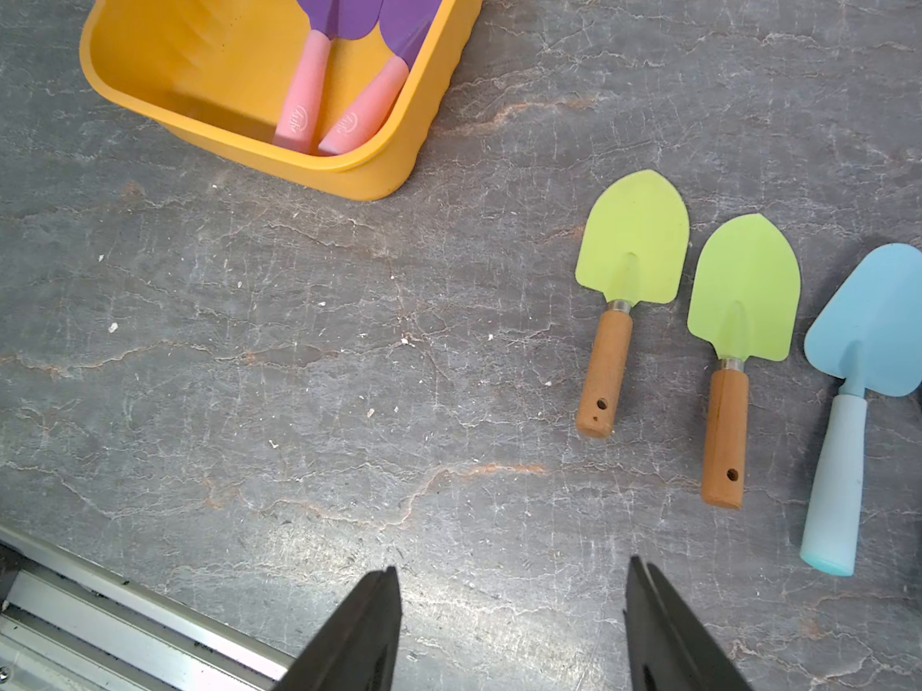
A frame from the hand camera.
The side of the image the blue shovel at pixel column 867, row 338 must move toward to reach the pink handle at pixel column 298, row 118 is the left.
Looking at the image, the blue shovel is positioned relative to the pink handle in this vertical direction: down.
